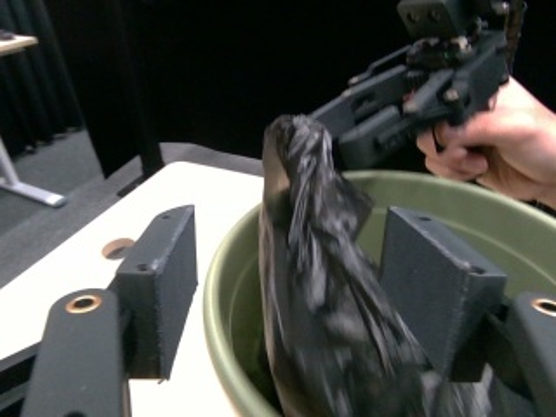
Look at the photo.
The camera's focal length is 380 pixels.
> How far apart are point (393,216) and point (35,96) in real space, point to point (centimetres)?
267.6 cm.
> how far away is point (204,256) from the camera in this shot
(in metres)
0.504 m.
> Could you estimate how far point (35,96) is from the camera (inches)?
86.8 in.
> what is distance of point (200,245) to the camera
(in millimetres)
522 mm.
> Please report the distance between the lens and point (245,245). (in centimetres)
24.2 cm.
